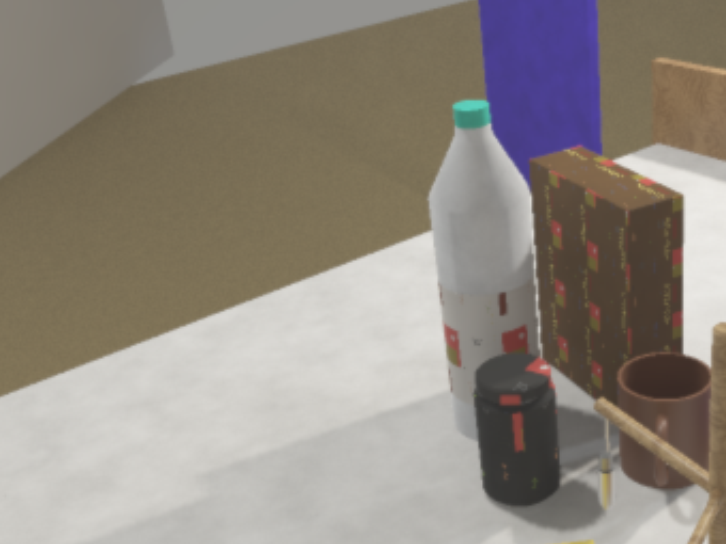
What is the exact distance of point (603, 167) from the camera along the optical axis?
3.302 ft

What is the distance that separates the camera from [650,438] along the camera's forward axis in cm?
74.7

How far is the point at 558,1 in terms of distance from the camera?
2.583m

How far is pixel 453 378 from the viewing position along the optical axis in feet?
3.319

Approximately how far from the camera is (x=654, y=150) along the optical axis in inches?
65.90

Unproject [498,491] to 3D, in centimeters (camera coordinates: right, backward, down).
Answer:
(11.4, -91.5, 18.6)

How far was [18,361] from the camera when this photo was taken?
2.784 m

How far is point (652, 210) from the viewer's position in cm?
91.7

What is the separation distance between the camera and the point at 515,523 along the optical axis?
0.900m

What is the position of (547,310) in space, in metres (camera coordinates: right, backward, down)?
(0.187, -1.099, 0.038)
